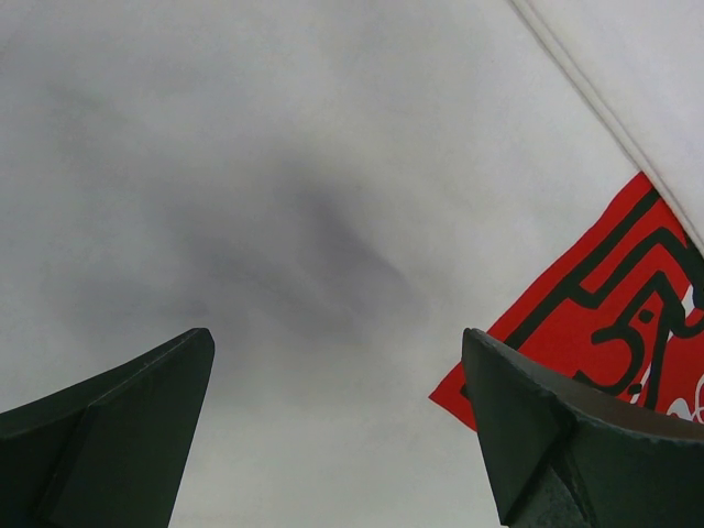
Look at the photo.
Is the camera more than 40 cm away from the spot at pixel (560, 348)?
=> Nope
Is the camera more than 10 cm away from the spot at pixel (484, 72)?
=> Yep
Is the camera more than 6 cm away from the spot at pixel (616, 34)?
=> Yep
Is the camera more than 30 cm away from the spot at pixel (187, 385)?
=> Nope
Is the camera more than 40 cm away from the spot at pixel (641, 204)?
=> Nope
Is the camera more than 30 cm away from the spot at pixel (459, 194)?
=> Nope
